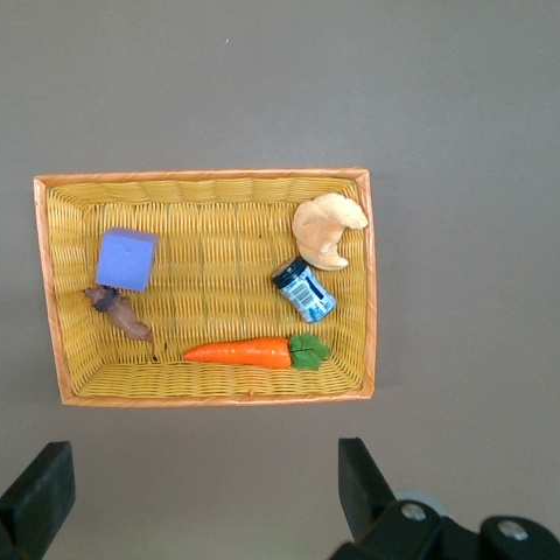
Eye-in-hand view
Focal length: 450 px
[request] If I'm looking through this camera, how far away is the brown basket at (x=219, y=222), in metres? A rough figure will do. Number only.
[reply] 0.59
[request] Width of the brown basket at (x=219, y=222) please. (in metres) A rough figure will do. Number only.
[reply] 0.40
